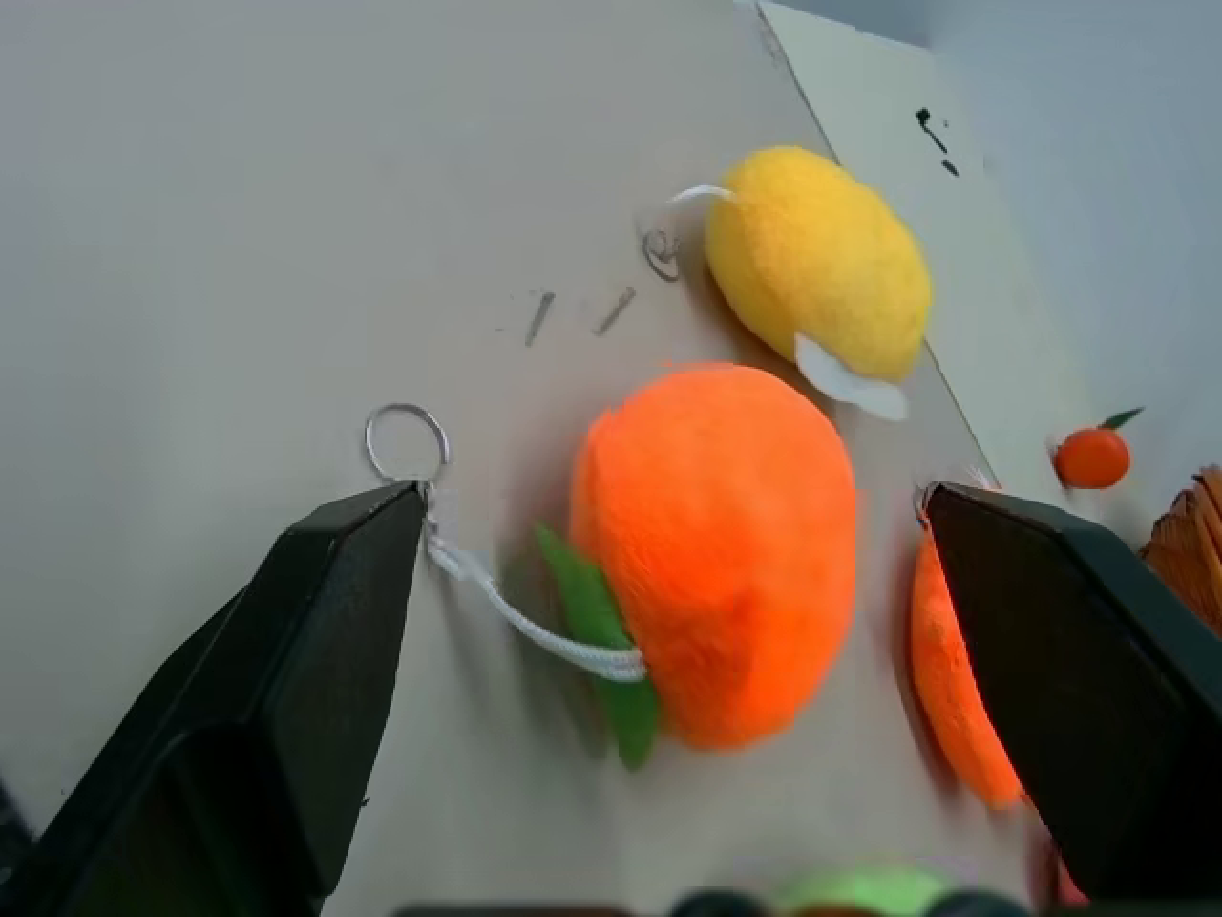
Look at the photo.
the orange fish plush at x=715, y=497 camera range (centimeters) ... 13.8
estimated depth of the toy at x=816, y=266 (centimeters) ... 22.2
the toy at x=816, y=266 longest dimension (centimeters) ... 8.7
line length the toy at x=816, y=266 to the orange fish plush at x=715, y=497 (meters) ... 0.113
